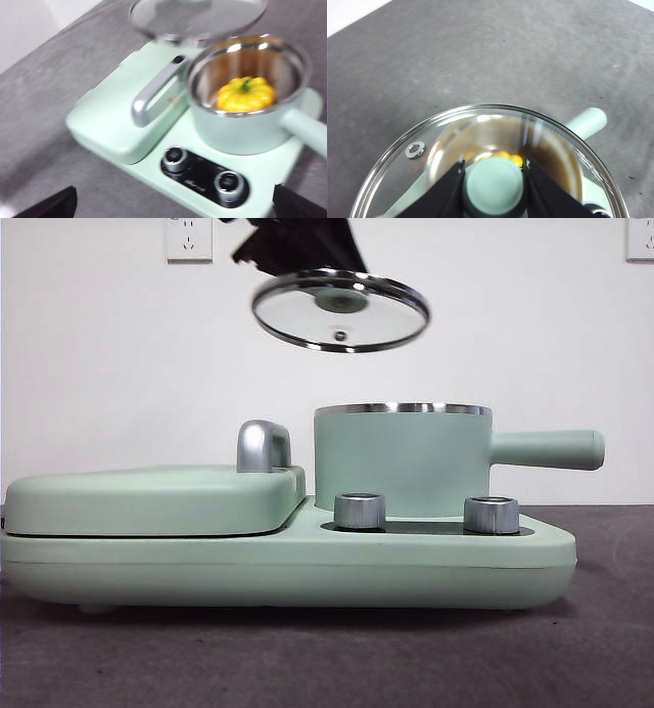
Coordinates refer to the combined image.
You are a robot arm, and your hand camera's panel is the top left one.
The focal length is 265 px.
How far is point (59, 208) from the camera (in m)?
0.107
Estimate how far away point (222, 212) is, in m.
0.320
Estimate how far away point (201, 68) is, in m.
0.376
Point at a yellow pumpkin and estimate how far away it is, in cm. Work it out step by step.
Location: (246, 94)
Opposite edges: (216, 96), (274, 92)
Size in pixels = sqrt((274 - 216)^2 + (96 - 92)^2) = 58 px
True size: about 7.9 cm
Distance = focal length * true size / size in pixels = 265 * 7.9 / 58 = 36.1 cm
